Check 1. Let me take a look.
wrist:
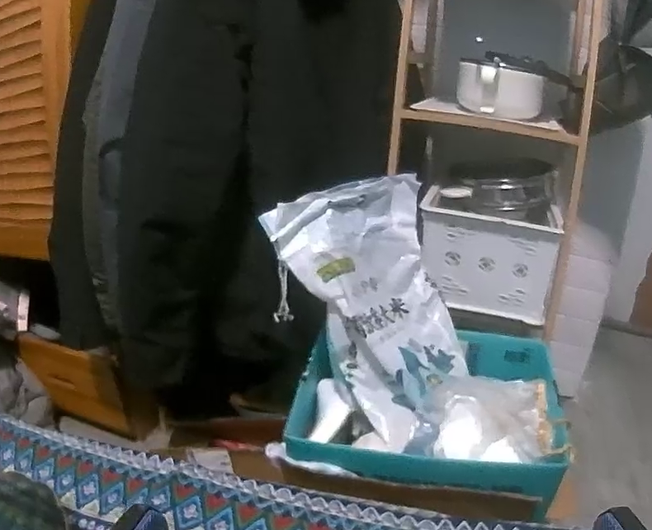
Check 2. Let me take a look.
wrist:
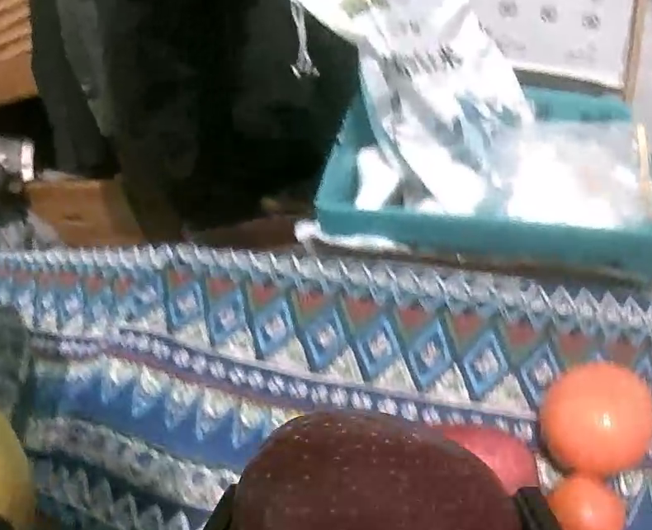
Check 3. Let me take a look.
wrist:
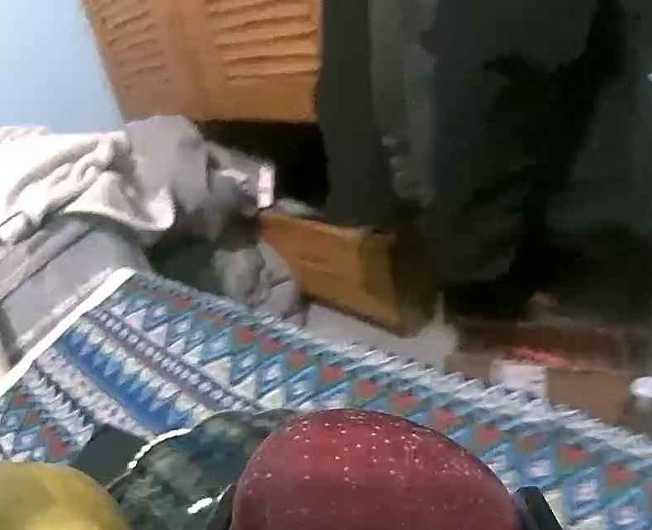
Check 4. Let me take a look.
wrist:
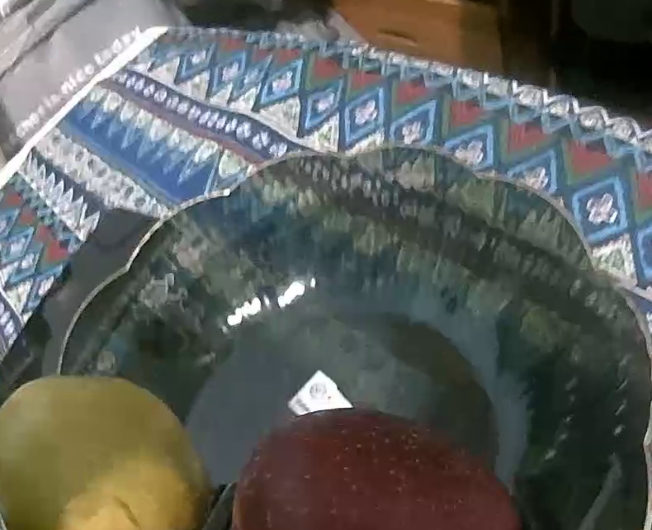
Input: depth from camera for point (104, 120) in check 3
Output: approx. 117.5 centimeters
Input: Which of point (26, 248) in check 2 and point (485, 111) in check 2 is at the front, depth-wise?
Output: point (485, 111) in check 2
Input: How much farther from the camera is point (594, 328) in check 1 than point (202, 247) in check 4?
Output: 83.4 centimeters
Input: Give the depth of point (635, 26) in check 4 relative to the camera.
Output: approx. 33.8 centimeters
